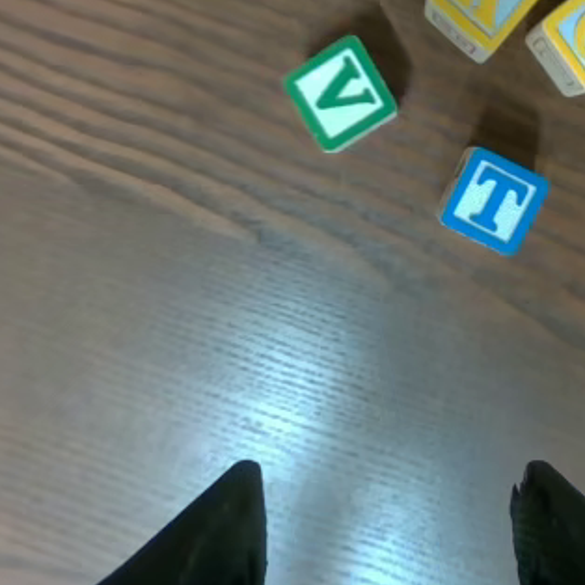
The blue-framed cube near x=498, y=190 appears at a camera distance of 0.21 m.
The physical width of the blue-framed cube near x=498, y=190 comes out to 0.03 m.
